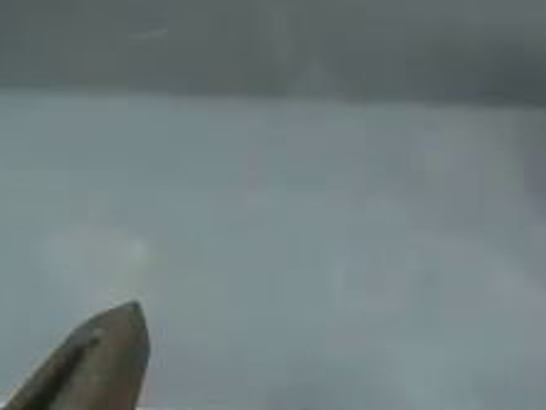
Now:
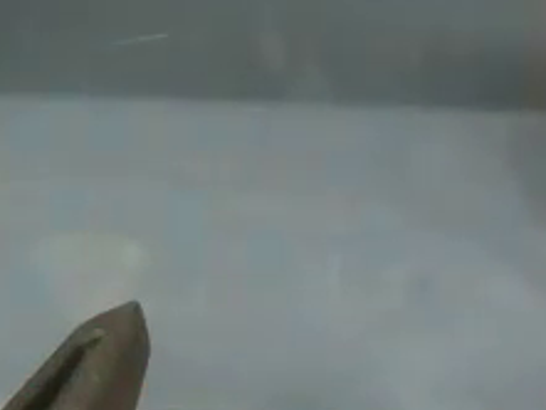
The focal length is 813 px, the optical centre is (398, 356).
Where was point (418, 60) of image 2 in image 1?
[424, 56]
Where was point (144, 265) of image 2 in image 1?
[148, 261]
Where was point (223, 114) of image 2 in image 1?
[229, 111]
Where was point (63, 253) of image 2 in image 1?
[68, 249]
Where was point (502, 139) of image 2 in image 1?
[509, 136]
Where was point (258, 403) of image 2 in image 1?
[263, 401]
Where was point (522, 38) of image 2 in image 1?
[529, 34]
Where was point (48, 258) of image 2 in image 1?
[53, 254]
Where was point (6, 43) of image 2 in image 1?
[11, 38]
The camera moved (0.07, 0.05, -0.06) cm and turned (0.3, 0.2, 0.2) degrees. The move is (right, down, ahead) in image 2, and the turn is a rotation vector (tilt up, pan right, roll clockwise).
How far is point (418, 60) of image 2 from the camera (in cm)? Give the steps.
Same point in image 1: (424, 56)
Lens distortion: small
With the camera's turn undone = (424, 56) rotated by (-0.3, -0.2, -0.2) degrees = (420, 61)
Disparity in x = 420 - 418 = 2 px, too small to triangulate
Estimated depth ≈ 30.8 cm
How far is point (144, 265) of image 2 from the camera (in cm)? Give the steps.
Same point in image 1: (148, 261)
Lens distortion: small
With the camera's turn undone = (148, 261) rotated by (-0.3, -0.2, -0.2) degrees = (145, 266)
Disparity in x = 145 - 144 = 1 px, too small to triangulate
Estimated depth ≈ 23.9 cm
